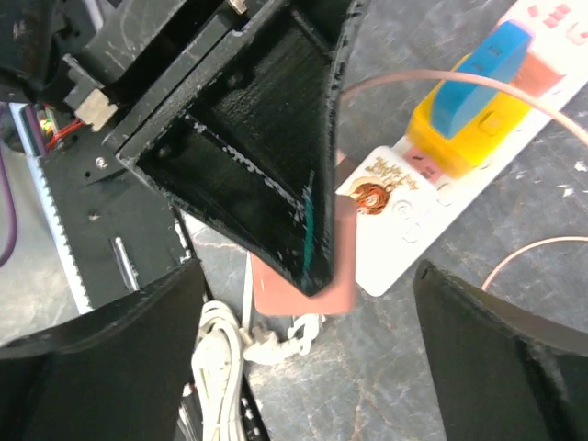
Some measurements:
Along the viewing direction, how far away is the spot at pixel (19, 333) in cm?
41.3cm
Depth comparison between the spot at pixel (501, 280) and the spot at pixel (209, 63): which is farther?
the spot at pixel (501, 280)
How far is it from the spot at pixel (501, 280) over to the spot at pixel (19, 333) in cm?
47.0cm
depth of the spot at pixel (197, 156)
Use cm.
12.0cm
